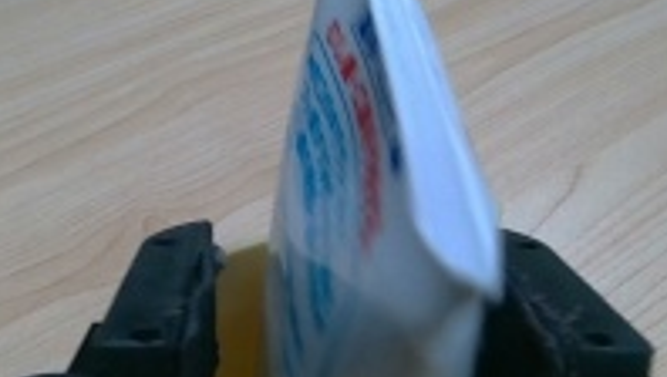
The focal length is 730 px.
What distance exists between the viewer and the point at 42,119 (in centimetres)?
27.8

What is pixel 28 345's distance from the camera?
214 mm

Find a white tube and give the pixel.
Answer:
[362,328]

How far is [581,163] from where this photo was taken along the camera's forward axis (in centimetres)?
27.8

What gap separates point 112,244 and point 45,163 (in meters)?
0.048

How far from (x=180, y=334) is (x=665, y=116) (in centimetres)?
26.7

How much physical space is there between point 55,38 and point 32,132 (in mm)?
56

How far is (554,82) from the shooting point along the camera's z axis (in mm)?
307

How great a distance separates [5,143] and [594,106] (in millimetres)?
228

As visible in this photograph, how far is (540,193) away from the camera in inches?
10.52

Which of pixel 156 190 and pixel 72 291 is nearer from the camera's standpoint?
pixel 72 291

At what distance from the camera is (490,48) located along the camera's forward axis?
320 mm

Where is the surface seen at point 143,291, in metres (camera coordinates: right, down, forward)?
(-0.023, 0.012, 0.085)

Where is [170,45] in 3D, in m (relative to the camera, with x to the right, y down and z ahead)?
(-0.070, -0.061, 0.311)

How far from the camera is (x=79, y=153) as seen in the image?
268 millimetres

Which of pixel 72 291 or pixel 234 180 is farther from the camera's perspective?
pixel 234 180

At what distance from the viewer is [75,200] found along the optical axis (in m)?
0.252

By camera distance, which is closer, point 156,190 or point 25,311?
point 25,311
